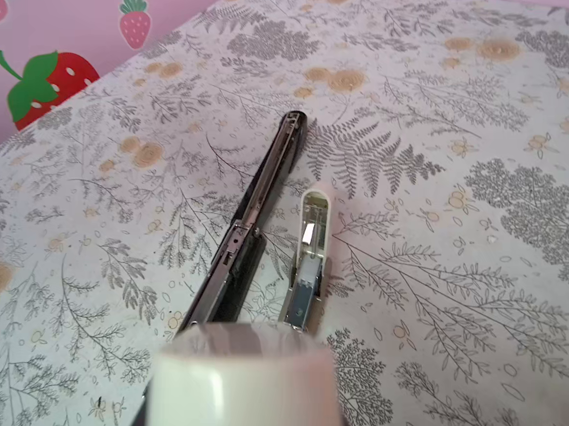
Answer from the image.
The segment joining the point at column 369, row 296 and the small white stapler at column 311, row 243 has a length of 59 millimetres.
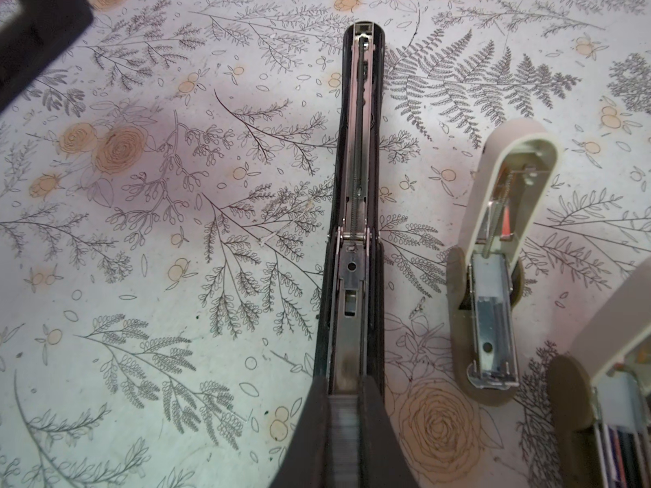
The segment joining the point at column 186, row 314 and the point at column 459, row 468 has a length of 153 millimetres.
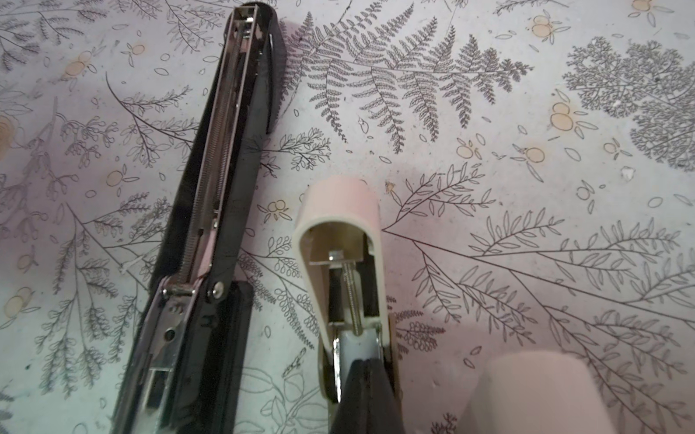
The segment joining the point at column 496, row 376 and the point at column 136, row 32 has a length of 273 millimetres.
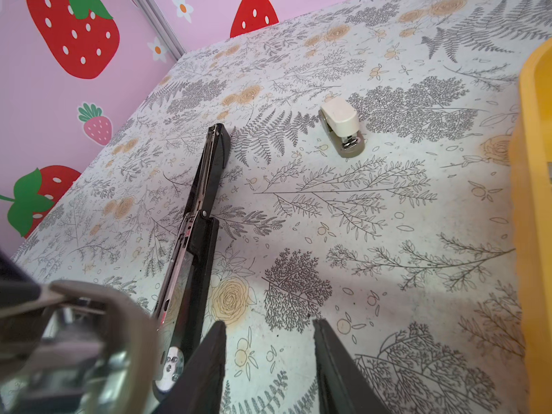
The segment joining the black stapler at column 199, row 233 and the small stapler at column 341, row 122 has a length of 171 millimetres.
